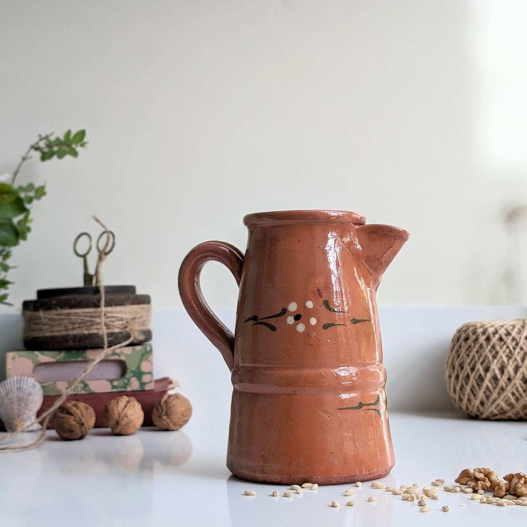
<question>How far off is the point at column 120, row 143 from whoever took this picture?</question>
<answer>109.4 centimetres</answer>
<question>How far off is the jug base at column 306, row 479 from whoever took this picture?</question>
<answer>68.1 centimetres</answer>
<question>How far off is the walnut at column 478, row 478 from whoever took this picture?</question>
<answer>68.8 centimetres</answer>
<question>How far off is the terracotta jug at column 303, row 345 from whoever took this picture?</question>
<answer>68.7 centimetres</answer>
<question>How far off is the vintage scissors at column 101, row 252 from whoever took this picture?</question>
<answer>100.5 centimetres</answer>
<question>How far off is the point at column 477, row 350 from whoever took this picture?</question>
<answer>96.8 centimetres</answer>
